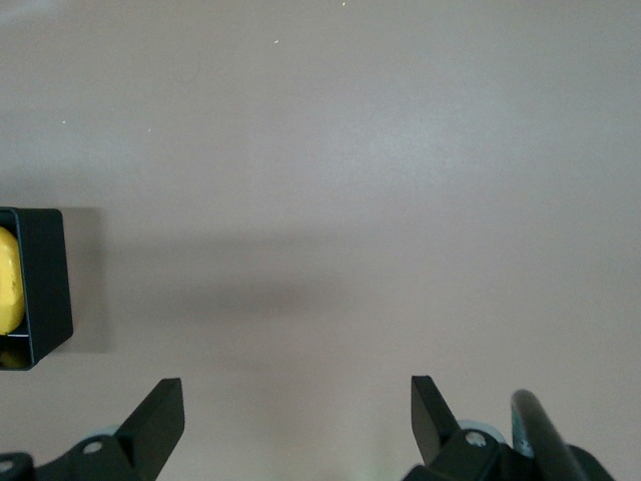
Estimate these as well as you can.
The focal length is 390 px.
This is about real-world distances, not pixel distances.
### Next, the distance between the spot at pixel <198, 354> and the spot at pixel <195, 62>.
47.5 cm

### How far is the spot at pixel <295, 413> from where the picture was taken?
67.4 cm

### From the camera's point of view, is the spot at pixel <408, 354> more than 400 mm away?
Yes

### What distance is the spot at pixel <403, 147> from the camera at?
59.9 cm

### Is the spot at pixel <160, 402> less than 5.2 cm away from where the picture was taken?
No

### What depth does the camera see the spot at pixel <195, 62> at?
59.2 cm

